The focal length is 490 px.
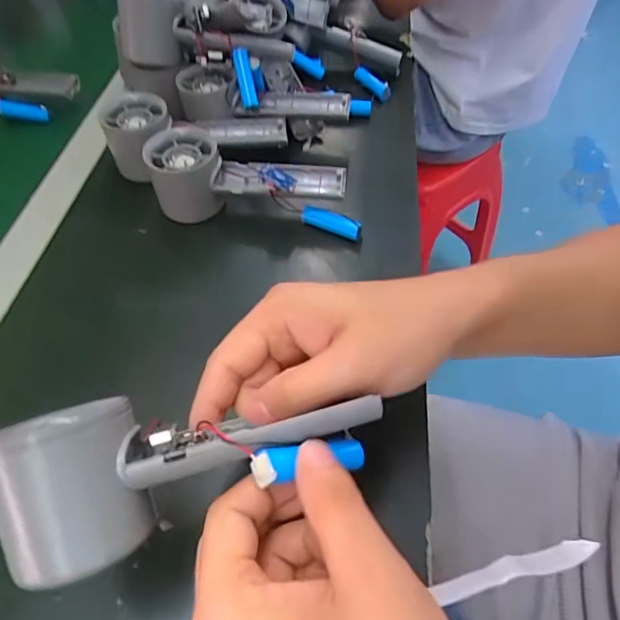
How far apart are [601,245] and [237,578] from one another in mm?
310

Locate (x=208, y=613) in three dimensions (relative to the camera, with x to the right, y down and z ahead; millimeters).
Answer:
(-34, 100, 161)

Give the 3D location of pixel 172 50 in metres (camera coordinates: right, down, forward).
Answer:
(-0.120, -0.227, 0.426)

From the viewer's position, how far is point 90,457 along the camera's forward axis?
184 millimetres

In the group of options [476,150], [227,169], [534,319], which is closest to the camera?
[534,319]

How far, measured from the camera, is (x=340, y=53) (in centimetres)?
52.7

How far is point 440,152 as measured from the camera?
803mm

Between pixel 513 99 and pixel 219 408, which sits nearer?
pixel 219 408

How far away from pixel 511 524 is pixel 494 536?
2.1 centimetres

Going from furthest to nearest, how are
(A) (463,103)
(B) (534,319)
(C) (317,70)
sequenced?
(A) (463,103) → (C) (317,70) → (B) (534,319)

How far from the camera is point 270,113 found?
442 millimetres

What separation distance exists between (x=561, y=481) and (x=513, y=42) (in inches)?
24.90

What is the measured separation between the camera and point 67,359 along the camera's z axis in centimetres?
35.7

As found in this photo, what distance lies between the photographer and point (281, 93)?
457mm

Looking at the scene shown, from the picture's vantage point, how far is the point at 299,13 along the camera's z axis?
49.2 cm

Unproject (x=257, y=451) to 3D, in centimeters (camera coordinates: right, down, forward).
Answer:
(-2.1, 5.8, 19.8)

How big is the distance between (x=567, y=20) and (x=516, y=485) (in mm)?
711

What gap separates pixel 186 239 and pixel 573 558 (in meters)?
0.35

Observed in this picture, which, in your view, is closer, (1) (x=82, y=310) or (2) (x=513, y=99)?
(1) (x=82, y=310)

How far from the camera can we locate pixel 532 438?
0.52m

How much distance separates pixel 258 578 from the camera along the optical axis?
0.17 metres

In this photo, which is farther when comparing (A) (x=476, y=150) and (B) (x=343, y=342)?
(A) (x=476, y=150)

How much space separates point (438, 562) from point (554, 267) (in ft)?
1.05
